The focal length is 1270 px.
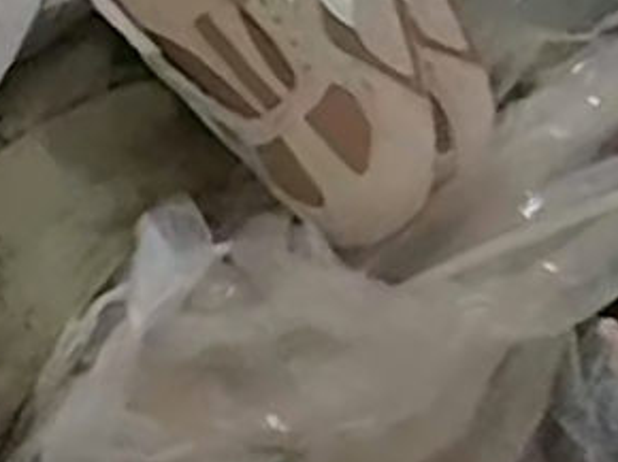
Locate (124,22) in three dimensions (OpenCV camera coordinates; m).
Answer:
(-0.098, -0.111, 0.665)

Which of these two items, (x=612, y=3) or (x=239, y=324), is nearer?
(x=239, y=324)

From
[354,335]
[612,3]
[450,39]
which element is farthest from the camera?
[612,3]

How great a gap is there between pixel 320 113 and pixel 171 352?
0.15 meters

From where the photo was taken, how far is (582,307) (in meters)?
0.69

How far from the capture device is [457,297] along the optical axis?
0.63 m

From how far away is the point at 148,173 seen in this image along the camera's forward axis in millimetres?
716

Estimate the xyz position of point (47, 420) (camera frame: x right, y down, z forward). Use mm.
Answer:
(-135, 98, 658)

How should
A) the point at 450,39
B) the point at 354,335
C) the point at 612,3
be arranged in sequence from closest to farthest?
1. the point at 354,335
2. the point at 450,39
3. the point at 612,3

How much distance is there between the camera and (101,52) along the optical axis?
2.294 feet

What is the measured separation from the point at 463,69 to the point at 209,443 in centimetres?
25.1

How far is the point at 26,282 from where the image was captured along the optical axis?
660 millimetres

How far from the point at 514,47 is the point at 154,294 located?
0.34 meters

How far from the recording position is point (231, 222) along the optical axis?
72.2 centimetres

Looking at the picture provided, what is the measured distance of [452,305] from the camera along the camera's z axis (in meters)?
0.63

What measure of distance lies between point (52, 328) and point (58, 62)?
150 mm

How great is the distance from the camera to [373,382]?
2.136 feet

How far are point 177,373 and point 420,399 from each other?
0.408 ft

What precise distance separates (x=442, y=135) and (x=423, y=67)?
0.04 meters

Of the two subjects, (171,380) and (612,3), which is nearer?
(171,380)

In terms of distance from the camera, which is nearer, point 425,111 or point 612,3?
point 425,111

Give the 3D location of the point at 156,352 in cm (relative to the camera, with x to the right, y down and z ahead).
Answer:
(-7.8, 6.2, 65.5)

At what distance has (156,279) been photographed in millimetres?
658
